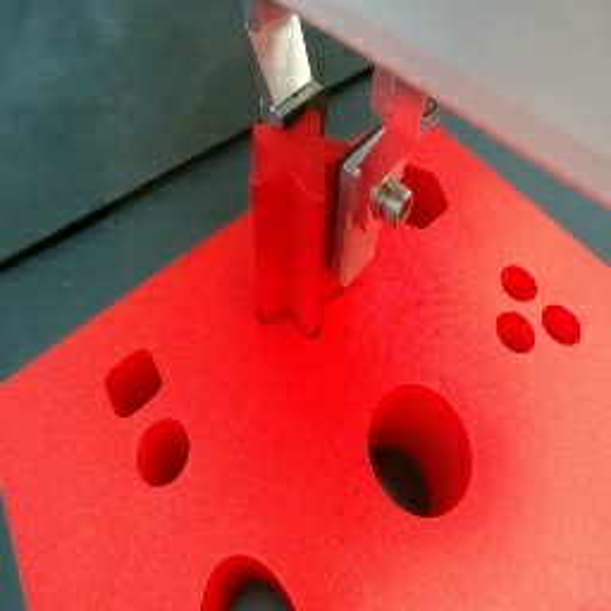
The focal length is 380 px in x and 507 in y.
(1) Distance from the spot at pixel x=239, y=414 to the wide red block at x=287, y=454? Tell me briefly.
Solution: Around 2.1 cm, point to point.
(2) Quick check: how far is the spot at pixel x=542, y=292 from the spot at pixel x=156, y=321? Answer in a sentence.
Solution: I get 16.3 cm.
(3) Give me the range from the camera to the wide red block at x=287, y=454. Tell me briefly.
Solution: Roughly 12.9 cm.
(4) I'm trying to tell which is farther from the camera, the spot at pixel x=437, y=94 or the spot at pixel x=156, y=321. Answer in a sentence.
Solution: That's the spot at pixel x=156, y=321.
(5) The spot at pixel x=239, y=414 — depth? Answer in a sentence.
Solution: The spot at pixel x=239, y=414 sits about 13.5 cm away.
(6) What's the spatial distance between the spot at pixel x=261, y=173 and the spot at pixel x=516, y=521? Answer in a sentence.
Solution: They're about 11.4 cm apart.
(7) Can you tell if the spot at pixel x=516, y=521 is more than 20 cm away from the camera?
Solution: No.
